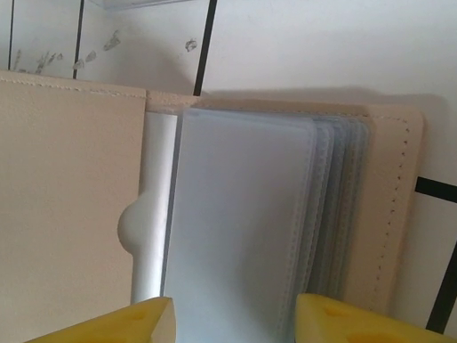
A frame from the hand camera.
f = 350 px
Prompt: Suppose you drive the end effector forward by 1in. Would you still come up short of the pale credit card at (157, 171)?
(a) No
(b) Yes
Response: b

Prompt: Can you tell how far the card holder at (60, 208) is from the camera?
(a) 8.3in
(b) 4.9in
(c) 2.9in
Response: b

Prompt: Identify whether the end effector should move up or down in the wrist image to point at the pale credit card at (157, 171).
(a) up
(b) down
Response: a

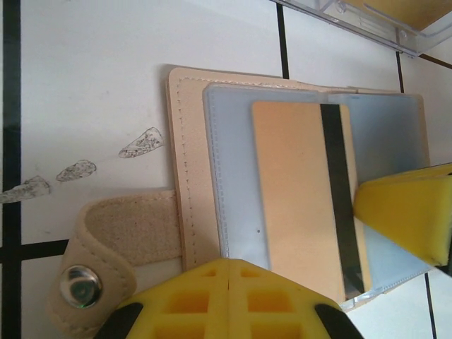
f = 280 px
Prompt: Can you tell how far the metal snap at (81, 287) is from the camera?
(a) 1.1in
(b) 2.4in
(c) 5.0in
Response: b

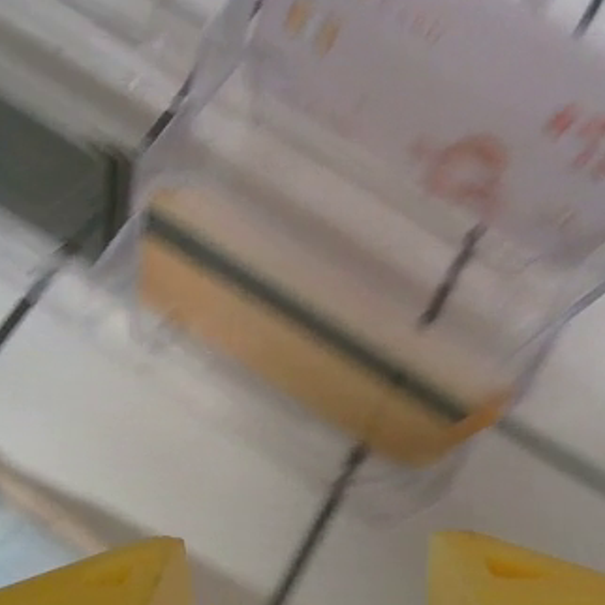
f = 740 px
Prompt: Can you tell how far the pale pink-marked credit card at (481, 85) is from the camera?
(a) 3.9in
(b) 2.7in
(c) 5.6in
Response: c

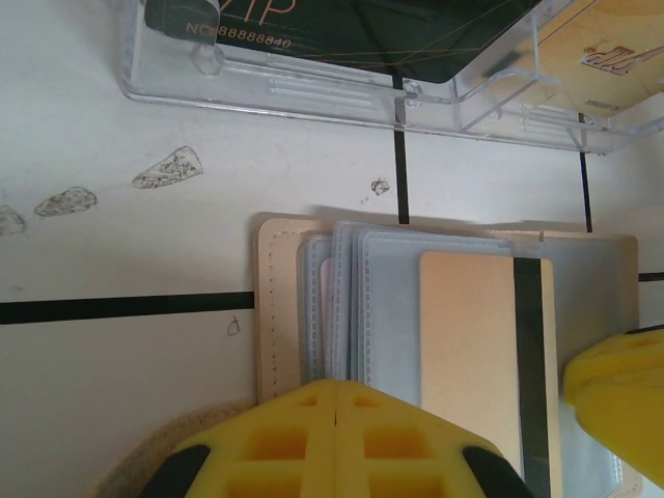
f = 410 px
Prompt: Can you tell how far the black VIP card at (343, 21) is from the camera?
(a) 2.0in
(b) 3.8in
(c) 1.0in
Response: b

